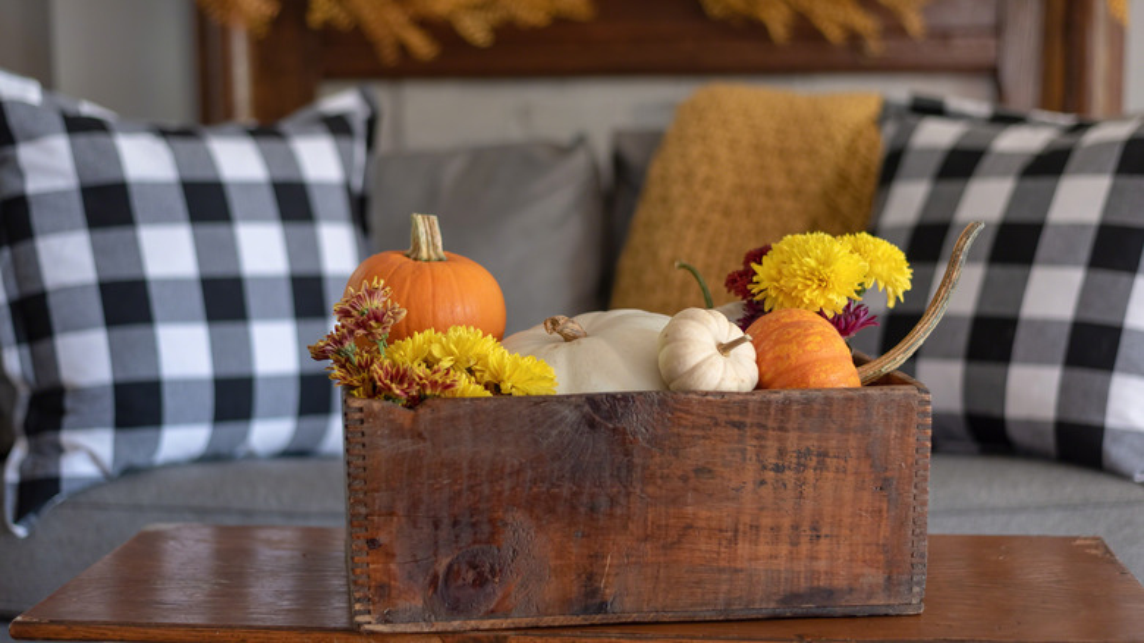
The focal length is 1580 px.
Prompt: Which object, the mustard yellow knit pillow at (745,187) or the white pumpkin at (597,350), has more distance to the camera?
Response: mustard yellow knit pillow

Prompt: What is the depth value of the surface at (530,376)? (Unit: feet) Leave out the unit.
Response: 3.5

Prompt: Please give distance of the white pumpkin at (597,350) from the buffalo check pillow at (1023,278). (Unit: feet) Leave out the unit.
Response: 2.2

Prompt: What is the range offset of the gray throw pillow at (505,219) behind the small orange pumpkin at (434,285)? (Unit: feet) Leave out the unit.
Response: 2.4

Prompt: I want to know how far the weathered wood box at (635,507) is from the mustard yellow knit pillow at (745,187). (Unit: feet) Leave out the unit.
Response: 2.8

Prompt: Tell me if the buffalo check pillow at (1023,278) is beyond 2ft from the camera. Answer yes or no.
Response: Yes.

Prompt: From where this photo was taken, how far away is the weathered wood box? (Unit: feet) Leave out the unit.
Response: 3.5

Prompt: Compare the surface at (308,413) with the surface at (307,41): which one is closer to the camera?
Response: surface at (308,413)

